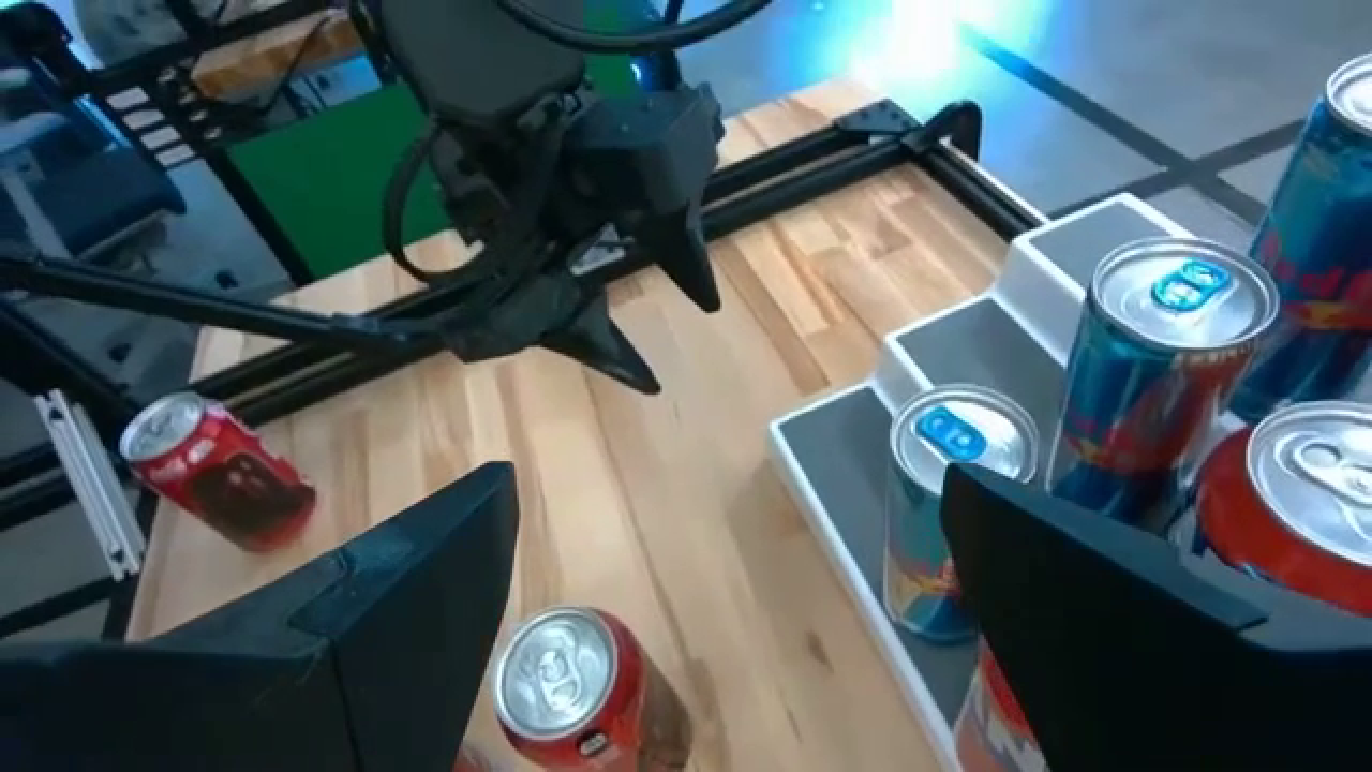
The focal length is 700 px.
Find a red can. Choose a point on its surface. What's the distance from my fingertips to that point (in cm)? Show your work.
Where the fingertips would meet: pixel (751, 501), depth ≈ 10.9 cm
Red can: pixel (198, 457), depth ≈ 44.0 cm
Ahead = object depth - fingertip depth = 44.0 - 10.9 = 33.1 cm
Right of the fingertips ≈ -31.8 cm
Down from the fingertips ≈ 2.9 cm
Straight-line distance = sqrt(ahead^2 + right^2 + down^2) = sqrt(33.1^2 + (-31.8)^2 + 2.9^2) = 46.0 cm
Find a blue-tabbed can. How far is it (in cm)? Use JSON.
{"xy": [1180, 309], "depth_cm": 22.5}
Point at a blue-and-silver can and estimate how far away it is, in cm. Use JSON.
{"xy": [959, 425], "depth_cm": 25.7}
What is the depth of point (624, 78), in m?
1.44
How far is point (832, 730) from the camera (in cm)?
35.7
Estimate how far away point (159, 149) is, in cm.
147.4
